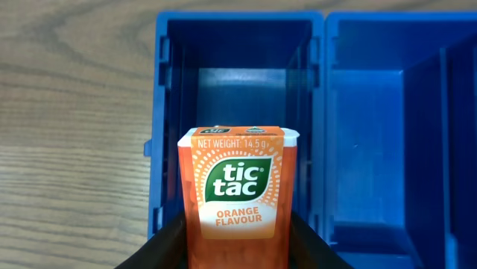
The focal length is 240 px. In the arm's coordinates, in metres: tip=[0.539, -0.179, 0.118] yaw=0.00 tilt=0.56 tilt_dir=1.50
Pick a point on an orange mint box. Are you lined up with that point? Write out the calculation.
Orange mint box: pixel (240, 190)
Spot straight below the gripper: (233, 224)
Error right in the picture ≈ 0.002 m
Error up in the picture ≈ 0.017 m
Picture right, in the arm's axes = (cos(yaw), sin(yaw)) = (cos(0.00), sin(0.00)) = (1.000, 0.000)
Picture up, in the arm's axes = (-sin(yaw), cos(yaw)) = (0.000, 1.000)
Move = error right * picture right + error up * picture up = 0.002 * (1.000, 0.000) + 0.017 * (0.000, 1.000) = (0.002, 0.017) m
Target = tip + move = (0.539, -0.179) + (0.002, 0.017) = (0.541, -0.162) m
Length of the move = sqrt(0.002^2 + 0.017^2) = 0.017 m
Lined up (within 0.02 m)? 0.017 < 0.02, so yes
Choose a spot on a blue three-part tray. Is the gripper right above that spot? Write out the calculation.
Blue three-part tray: pixel (238, 31)
Spot straight below the gripper: (233, 224)
Error right in the picture ≈ 0.000 m
Error up in the picture ≈ 0.106 m
Picture right, in the arm's axes = (cos(yaw), sin(yaw)) = (cos(0.00), sin(0.00)) = (1.000, 0.000)
Picture up, in the arm's axes = (-sin(yaw), cos(yaw)) = (0.000, 1.000)
Move = error right * picture right + error up * picture up = 0.000 * (1.000, 0.000) + 0.106 * (0.000, 1.000) = (0.000, 0.106) m
Target = tip + move = (0.539, -0.179) + (0.000, 0.106) = (0.539, -0.073) m
Length of the move = sqrt(0.000^2 + 0.106^2) = 0.106 m
Lined up (within 0.02 m)? 0.106 >= 0.02, so no
